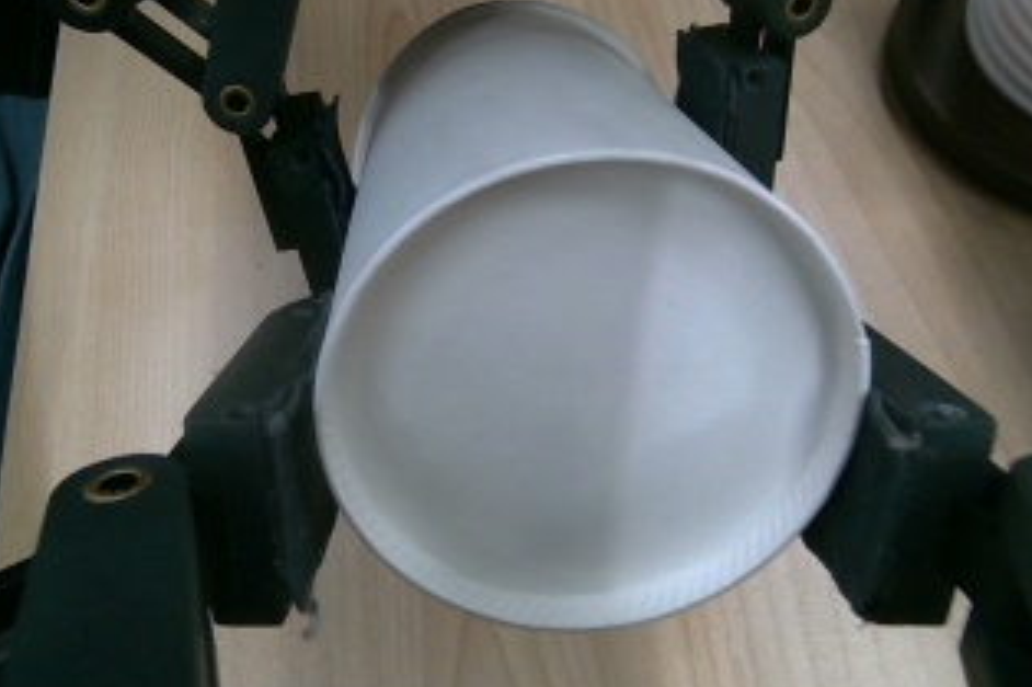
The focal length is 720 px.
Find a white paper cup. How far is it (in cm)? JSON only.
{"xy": [596, 363], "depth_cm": 6.7}
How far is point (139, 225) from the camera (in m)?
0.220
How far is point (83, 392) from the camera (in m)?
0.200
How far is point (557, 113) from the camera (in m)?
0.068
